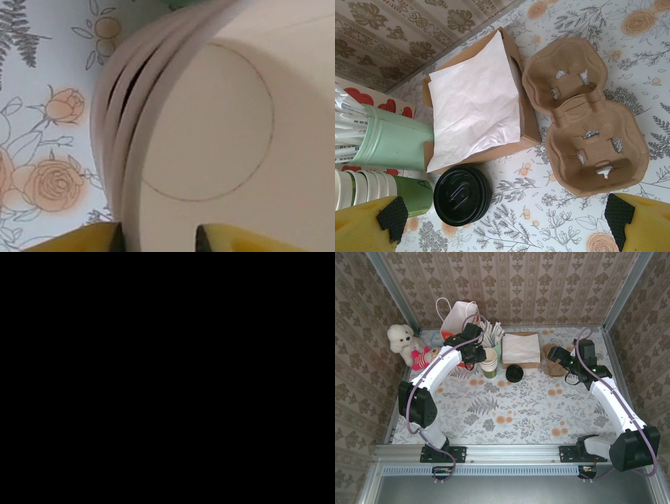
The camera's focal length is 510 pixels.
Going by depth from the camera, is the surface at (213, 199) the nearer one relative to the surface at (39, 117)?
Yes.
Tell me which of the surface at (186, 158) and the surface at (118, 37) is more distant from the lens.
The surface at (118, 37).
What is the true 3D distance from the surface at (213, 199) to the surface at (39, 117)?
Approx. 4.6 inches.
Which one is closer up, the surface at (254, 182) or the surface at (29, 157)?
The surface at (254, 182).
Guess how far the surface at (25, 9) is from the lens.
Approx. 9.5 inches.
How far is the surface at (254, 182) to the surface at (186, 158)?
Approx. 0.9 inches.
